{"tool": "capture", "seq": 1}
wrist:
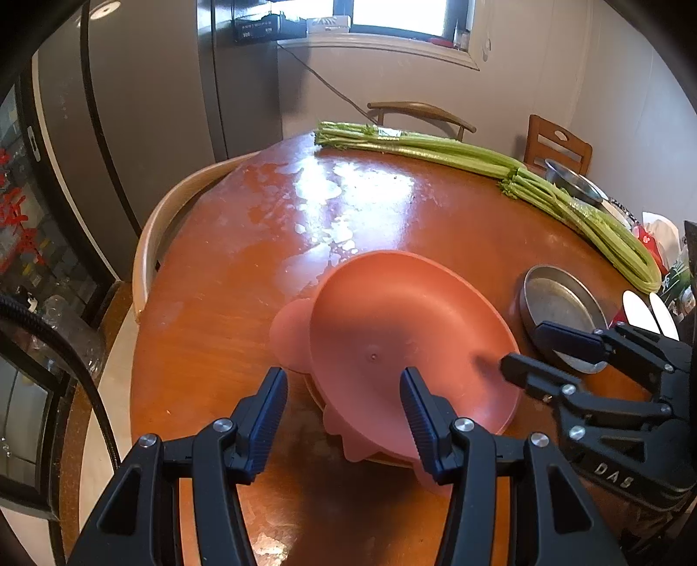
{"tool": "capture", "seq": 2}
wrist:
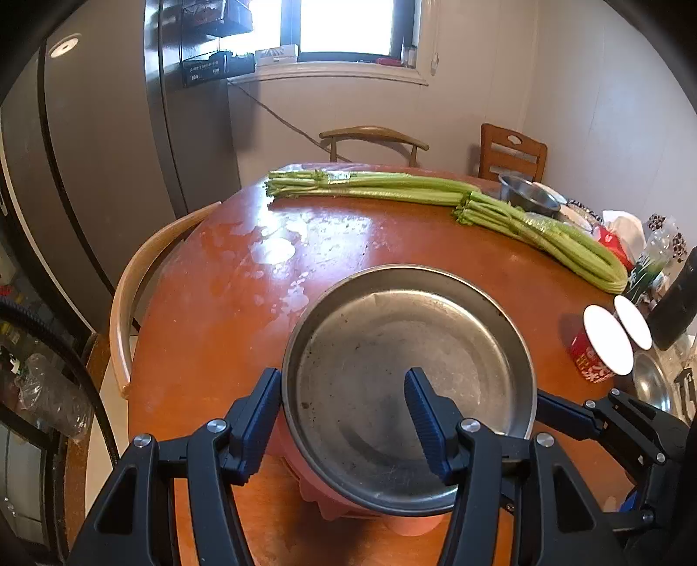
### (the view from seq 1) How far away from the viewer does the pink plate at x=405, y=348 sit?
0.180 m

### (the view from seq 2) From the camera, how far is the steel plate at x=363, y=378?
0.143 m

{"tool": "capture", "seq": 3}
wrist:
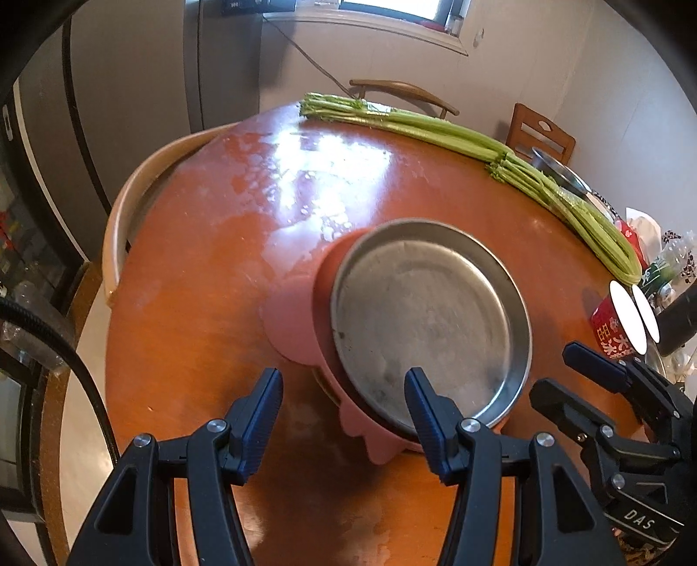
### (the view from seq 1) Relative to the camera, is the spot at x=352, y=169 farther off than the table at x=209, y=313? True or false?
true

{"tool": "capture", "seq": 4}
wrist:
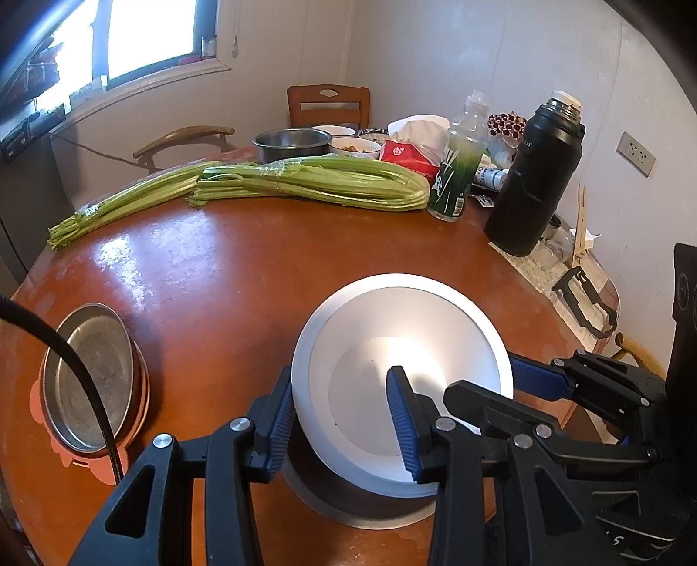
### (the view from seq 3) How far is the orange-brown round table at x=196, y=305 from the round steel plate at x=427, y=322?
0.161 m

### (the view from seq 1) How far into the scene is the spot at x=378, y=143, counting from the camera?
0.415 m

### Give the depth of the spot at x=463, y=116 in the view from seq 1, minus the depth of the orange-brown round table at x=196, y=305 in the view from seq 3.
0.790 m

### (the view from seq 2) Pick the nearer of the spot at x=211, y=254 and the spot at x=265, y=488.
the spot at x=265, y=488

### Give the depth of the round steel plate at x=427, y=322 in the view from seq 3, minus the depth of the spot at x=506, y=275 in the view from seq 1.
-0.103 m

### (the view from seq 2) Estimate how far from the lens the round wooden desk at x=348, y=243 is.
0.373 m

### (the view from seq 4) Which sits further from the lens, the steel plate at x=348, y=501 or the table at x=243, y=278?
the table

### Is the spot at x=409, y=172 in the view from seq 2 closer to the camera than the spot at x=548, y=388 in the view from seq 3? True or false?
false

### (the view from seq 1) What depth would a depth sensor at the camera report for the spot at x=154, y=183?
0.658 m

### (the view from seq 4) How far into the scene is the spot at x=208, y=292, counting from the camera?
0.273 m

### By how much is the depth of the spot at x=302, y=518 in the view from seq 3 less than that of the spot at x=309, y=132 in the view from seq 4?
0.394 m

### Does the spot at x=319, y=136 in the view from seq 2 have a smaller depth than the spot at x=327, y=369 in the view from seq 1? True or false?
false

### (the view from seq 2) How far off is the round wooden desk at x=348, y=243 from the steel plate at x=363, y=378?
0.262 m

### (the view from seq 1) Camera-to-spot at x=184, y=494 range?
0.125 m

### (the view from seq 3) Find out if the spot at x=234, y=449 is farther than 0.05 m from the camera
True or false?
true

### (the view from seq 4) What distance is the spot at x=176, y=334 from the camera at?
0.234 m

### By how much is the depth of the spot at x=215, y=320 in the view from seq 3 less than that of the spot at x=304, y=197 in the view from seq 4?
0.250 m

